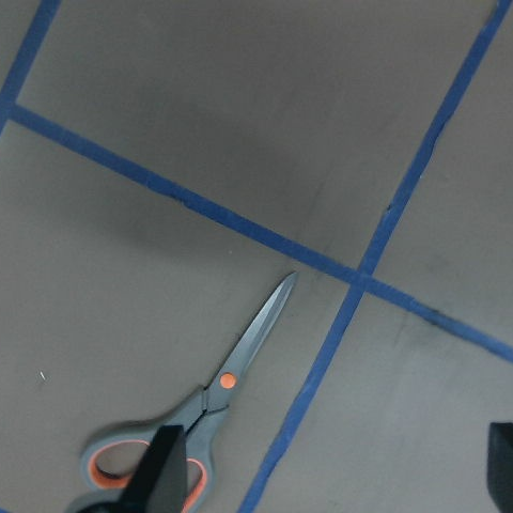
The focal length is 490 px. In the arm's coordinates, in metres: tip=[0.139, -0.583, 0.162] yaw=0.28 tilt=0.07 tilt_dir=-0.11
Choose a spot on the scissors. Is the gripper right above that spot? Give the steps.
Scissors: pixel (200, 414)
Spot straight below the gripper: (298, 313)
Error right in the image ≈ -0.065 m
Error up in the image ≈ -0.063 m
Image right, in the arm's axes = (cos(yaw), sin(yaw)) = (cos(0.28), sin(0.28)) = (0.961, 0.276)
Image up, in the arm's axes = (-sin(yaw), cos(yaw)) = (-0.276, 0.961)
Move = error right * image right + error up * image up = -0.065 * (0.961, 0.276) + (-0.063) * (-0.276, 0.961) = (-0.045, -0.078) m
Target = tip + move = (0.139, -0.583) + (-0.045, -0.078) = (0.094, -0.661) m
Length of the move = sqrt((-0.045)^2 + (-0.078)^2) = 0.090 m
Lined up (within 0.02 m)? 0.090 >= 0.02, so no
